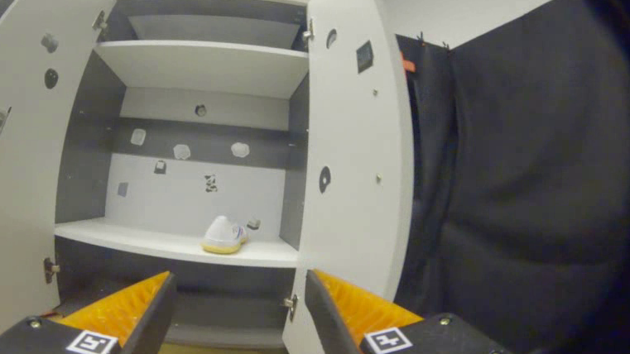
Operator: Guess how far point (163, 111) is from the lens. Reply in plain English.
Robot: The camera is separated from point (163, 111) by 63.1 cm.
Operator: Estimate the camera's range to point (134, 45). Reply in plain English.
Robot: Point (134, 45) lies at roughly 38.5 cm from the camera.
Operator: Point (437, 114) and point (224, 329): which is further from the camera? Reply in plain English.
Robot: Measured from the camera, the farther of point (437, 114) and point (224, 329) is point (437, 114).
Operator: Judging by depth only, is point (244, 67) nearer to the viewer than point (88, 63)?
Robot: no
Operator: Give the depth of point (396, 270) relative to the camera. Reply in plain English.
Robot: Looking through the camera, point (396, 270) is about 21.3 cm away.
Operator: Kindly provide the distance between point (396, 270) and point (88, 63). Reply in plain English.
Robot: A string stretched from point (396, 270) to point (88, 63) would measure 64.3 cm.
